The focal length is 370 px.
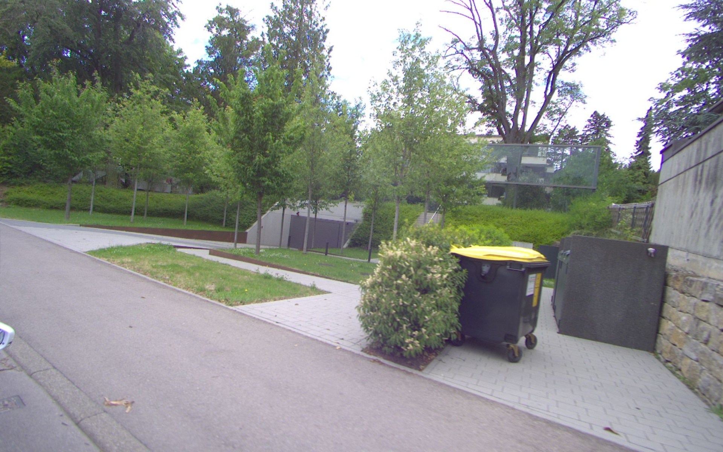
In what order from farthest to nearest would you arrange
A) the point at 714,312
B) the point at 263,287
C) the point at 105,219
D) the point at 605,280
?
the point at 105,219
the point at 263,287
the point at 605,280
the point at 714,312

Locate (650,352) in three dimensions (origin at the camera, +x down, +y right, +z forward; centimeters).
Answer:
(171, 439, 568)

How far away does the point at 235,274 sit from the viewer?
8398 millimetres

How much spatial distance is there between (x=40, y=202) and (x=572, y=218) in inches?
1119

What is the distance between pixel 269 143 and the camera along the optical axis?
1092cm

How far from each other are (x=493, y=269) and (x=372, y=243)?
16357mm

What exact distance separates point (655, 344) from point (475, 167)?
31.8ft

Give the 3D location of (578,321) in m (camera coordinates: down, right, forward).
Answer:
(1.37, 3.59, 6.21)

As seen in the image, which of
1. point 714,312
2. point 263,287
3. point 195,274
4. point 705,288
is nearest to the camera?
point 714,312

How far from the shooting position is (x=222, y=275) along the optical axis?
800 cm

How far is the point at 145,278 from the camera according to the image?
7084mm

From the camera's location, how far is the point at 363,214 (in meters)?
23.0

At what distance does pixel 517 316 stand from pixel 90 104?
19359mm

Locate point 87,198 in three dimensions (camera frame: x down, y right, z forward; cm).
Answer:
(-231, -1768, 2382)

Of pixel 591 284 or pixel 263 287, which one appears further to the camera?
pixel 263 287

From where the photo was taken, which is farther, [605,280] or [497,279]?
[605,280]

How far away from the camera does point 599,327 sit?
6.09m

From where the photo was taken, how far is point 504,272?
4.43m

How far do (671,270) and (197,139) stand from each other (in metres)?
22.6

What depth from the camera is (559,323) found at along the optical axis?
23.0 ft

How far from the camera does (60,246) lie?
9831 mm

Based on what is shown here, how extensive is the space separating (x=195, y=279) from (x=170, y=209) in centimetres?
2309

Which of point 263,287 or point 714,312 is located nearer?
point 714,312
